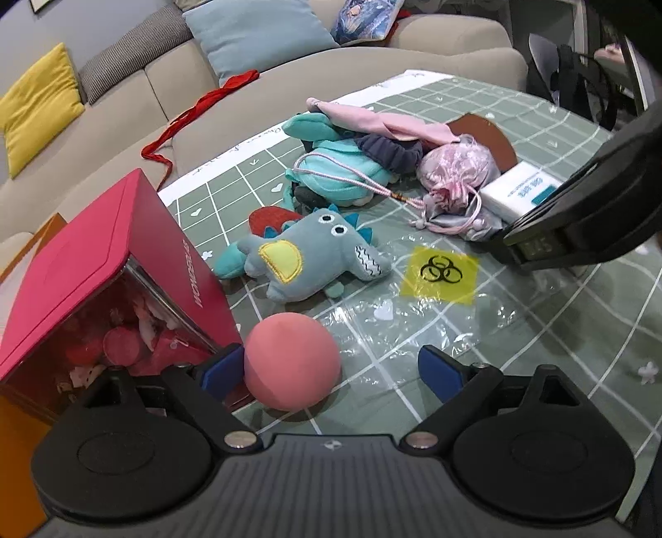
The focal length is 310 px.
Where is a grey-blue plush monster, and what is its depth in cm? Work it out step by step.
Location: (306, 254)
Edge pixels: (248, 275), (365, 239)
Apparent size = √((365 − 248)² + (275 − 239)²) = 122 px
True size ≈ 8.1 cm
Distance = focal length × true size / apparent size = 310 × 8.1 / 122 = 20.6 cm
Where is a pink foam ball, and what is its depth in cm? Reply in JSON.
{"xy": [292, 361], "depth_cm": 13.8}
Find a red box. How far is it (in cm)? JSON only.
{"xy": [103, 265], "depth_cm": 9.3}
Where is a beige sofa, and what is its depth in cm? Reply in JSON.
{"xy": [123, 104], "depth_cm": 80.4}
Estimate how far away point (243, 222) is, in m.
0.294
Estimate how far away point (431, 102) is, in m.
0.381
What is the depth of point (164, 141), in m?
0.625
